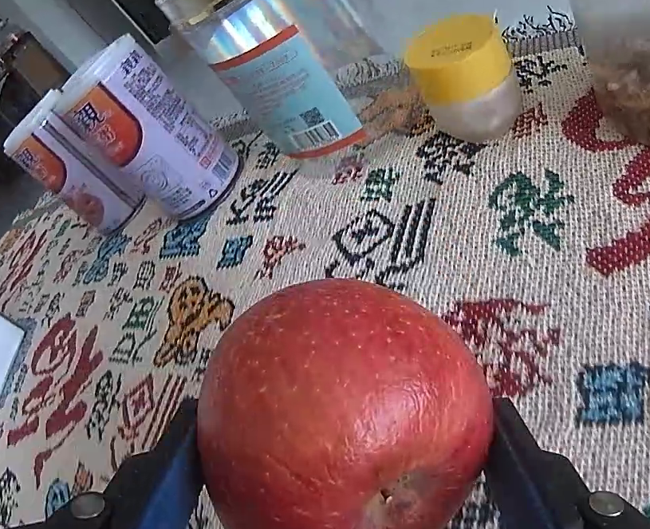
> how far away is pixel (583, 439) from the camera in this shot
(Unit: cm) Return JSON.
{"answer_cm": 12}
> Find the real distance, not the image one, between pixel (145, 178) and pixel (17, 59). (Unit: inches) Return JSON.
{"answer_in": 166}
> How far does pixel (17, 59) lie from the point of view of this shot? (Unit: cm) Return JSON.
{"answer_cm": 326}
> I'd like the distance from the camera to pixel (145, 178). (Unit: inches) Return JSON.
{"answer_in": 11}
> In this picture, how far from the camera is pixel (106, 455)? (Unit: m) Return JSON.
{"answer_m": 0.23}
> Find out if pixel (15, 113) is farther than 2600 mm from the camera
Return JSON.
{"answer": true}
